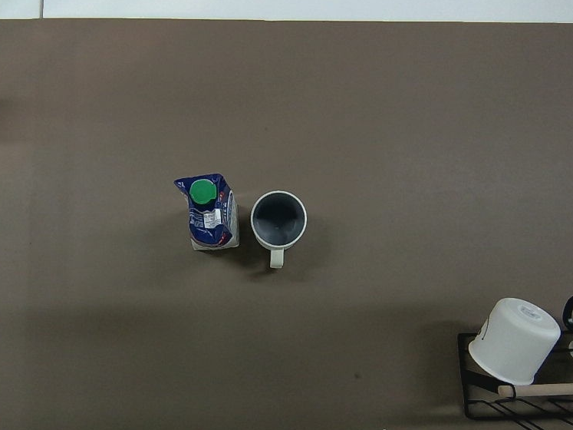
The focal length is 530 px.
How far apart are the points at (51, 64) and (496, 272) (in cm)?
81.3
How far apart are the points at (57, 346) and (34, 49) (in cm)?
49.8
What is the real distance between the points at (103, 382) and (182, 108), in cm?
46.7
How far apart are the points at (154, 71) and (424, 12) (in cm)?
47.5
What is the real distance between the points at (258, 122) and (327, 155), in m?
0.128
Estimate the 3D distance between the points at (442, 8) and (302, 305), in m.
0.566
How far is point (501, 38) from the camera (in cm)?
89.2
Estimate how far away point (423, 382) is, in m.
0.837
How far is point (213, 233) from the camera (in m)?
0.675
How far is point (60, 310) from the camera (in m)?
0.845
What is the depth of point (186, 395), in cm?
83.6
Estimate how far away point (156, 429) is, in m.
0.821
